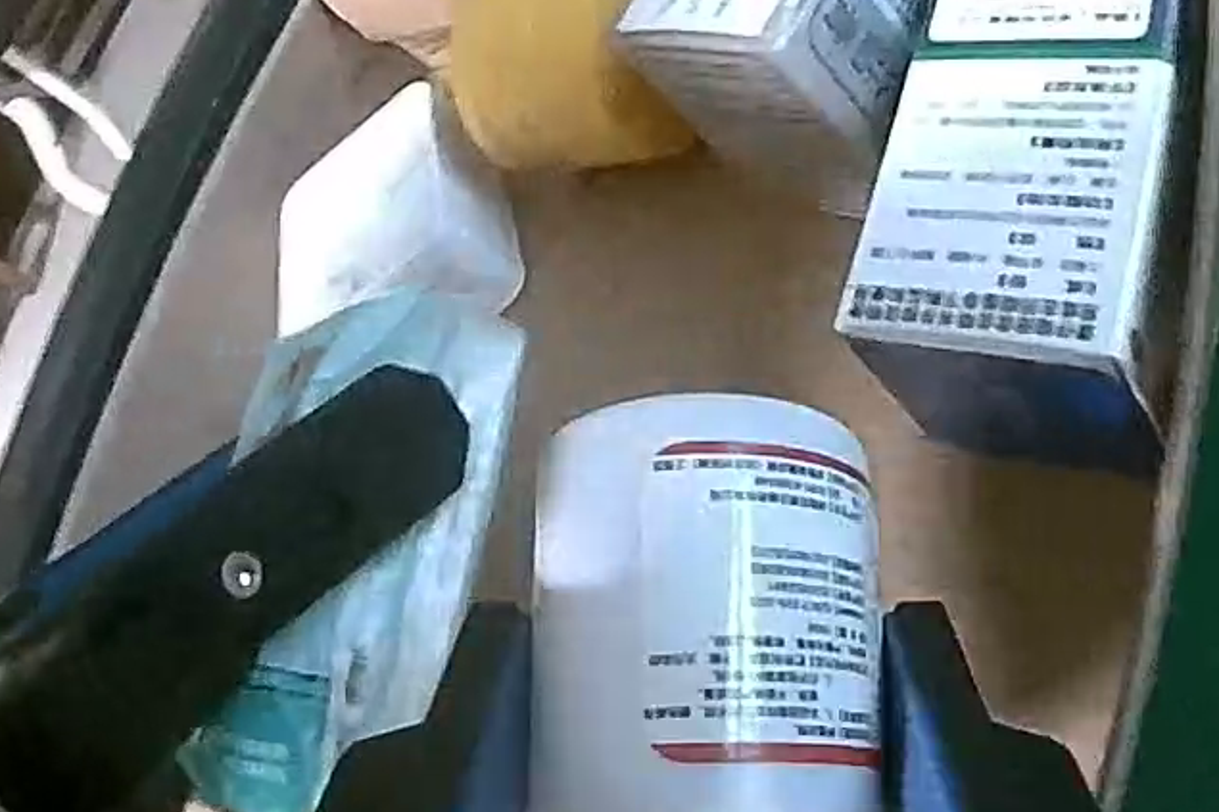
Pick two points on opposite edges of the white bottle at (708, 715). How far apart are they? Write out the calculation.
True size ~ 3.3 cm
Edges: (536, 715), (878, 715)
Apparent size = 878 - 536 = 342 px
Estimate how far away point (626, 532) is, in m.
0.112
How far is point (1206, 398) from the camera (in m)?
0.140
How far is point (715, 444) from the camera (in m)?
0.112
